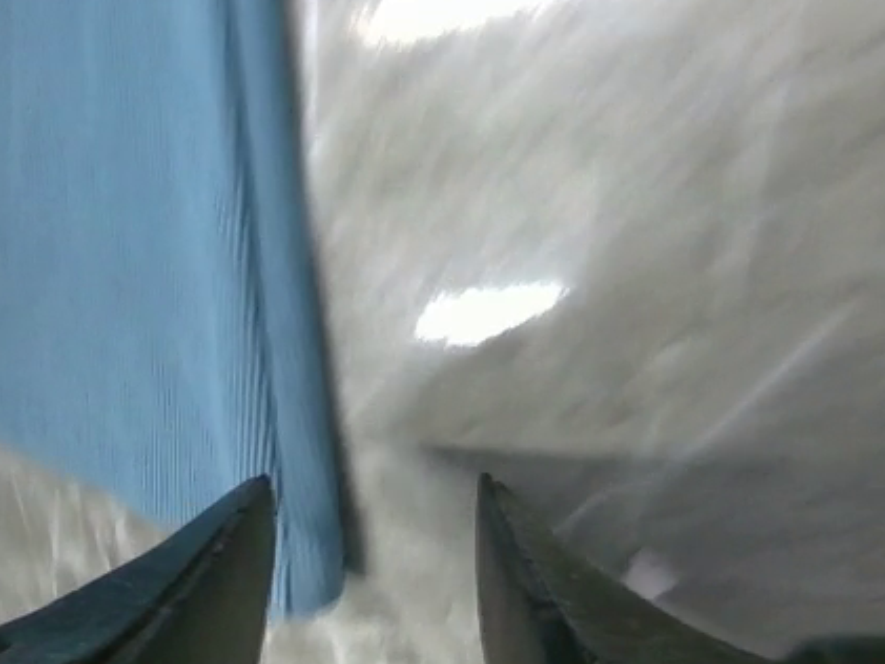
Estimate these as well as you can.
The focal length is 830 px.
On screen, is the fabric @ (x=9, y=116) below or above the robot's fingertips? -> In the photo, the fabric @ (x=9, y=116) is above the robot's fingertips.
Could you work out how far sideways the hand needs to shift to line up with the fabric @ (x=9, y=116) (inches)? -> That's 3.6 in left.
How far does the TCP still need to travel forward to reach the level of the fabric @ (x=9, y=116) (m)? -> Roughly 0.098 m.
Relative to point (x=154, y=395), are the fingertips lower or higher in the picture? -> The fingertips are lower in the picture.
